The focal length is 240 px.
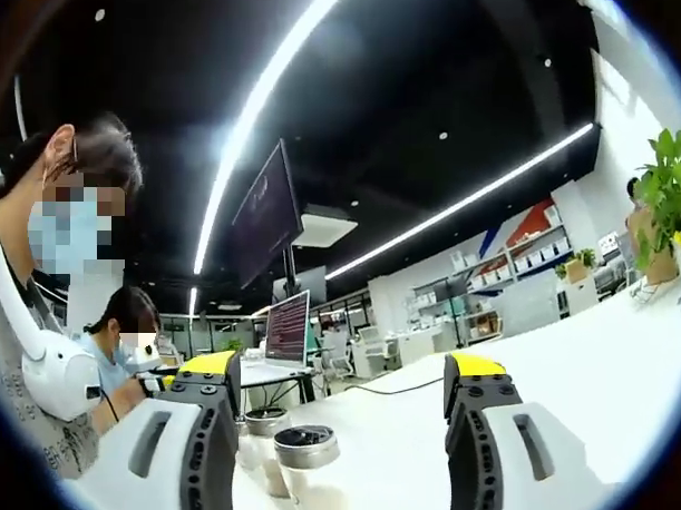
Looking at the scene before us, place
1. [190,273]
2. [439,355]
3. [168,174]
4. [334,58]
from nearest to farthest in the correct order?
[439,355] → [334,58] → [168,174] → [190,273]

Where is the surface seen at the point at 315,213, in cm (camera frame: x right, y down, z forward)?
(-33.0, -56.1, 310.6)

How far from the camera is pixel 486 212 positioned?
402.8cm

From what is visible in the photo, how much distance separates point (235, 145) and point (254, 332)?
398.6cm

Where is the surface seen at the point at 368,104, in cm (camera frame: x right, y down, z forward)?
(24.9, -136.3, 179.1)

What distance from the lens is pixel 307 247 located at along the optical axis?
4189 millimetres

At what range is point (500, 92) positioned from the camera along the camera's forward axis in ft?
5.225

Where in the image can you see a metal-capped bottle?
(305, 451)

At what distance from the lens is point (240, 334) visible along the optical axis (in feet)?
14.955

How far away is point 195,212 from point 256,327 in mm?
2820

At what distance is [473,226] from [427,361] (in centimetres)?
447.0

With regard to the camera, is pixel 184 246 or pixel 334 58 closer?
pixel 334 58

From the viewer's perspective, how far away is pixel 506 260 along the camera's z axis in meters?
4.161

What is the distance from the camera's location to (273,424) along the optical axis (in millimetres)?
204

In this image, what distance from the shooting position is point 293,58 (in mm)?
1283

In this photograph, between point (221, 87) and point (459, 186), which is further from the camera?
point (459, 186)

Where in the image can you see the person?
[106, 342]

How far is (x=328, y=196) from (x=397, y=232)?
1708mm

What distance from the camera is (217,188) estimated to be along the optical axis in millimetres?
2233
